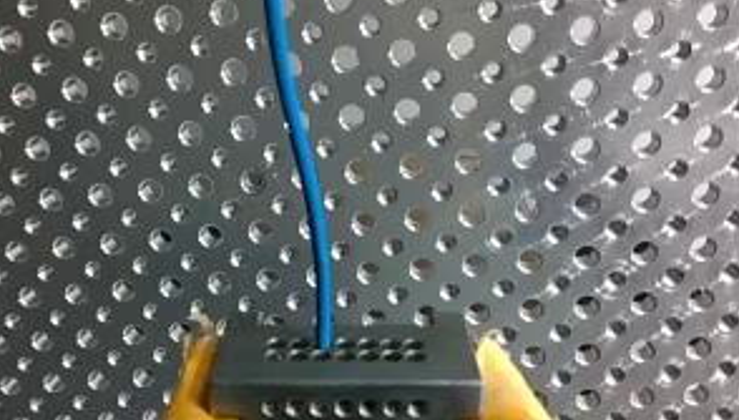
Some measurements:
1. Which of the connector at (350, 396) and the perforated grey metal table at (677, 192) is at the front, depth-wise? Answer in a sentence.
Comparing the connector at (350, 396) and the perforated grey metal table at (677, 192), the smaller distance from the camera belongs to the connector.
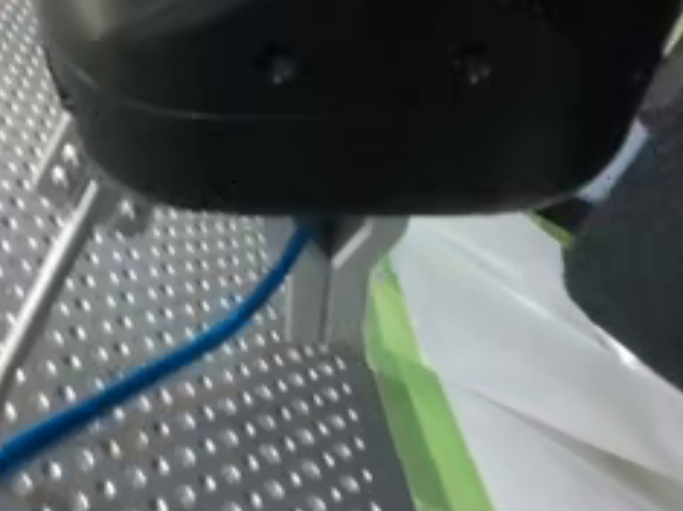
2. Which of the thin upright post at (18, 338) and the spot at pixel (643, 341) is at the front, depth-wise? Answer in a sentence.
Comparing the thin upright post at (18, 338) and the spot at pixel (643, 341), the smaller distance from the camera belongs to the thin upright post at (18, 338).
